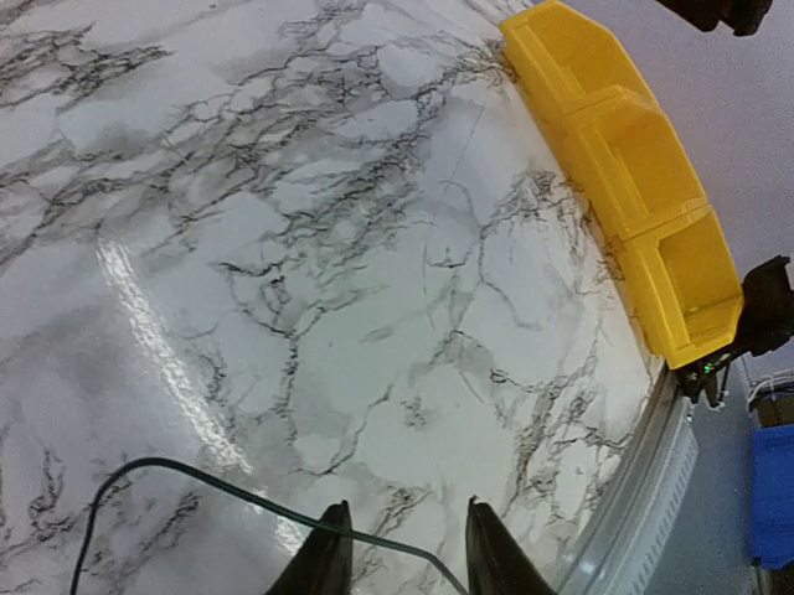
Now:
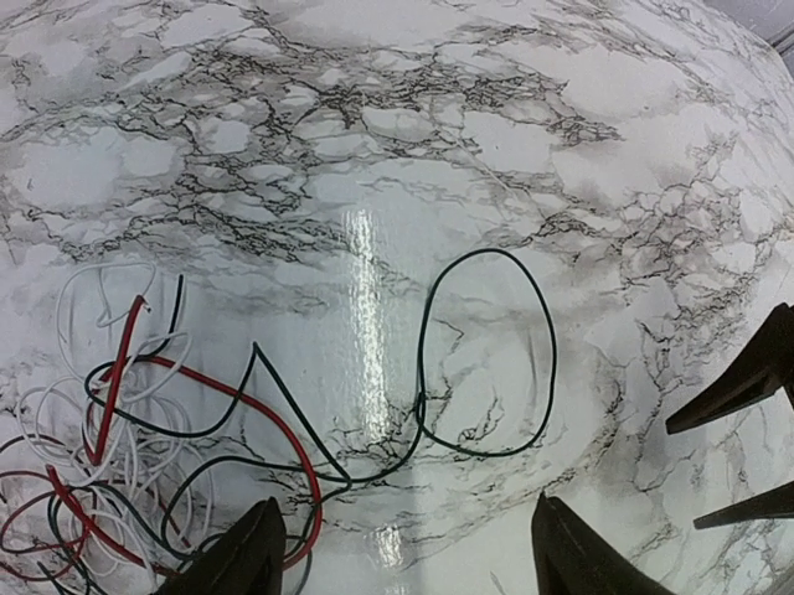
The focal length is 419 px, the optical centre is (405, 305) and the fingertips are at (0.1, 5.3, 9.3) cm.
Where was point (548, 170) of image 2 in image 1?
[53, 140]
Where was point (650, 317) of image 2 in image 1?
[236, 249]
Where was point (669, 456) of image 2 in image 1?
[347, 412]
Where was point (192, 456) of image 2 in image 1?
out of view
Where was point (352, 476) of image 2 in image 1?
out of view
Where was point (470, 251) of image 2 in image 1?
out of view
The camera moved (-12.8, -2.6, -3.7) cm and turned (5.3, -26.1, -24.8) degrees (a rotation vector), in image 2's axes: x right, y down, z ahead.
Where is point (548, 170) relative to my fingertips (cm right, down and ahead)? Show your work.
Same point in image 1: (53, 140)
Lens distortion: too large to triangulate
Estimated depth ~ 22.9 cm
Right of the camera ~ 8.5 cm
Down from the camera ~ -8.0 cm
Offset = (right, down, depth) - fingertips = (8.5, -8.0, 22.9) - (0.1, 5.3, 9.3) = (8.4, -13.3, 13.6) cm
Between the fingers? no
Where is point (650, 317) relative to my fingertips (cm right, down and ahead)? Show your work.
Same point in image 1: (236, 249)
Lens distortion: too large to triangulate
Estimated depth ~ 22.5 cm
Right of the camera ~ 14.9 cm
Down from the camera ~ 0.7 cm
Offset = (right, down, depth) - fingertips = (14.9, 0.7, 22.5) - (0.1, 5.3, 9.3) = (14.8, -4.6, 13.2) cm
Between the fingers? no
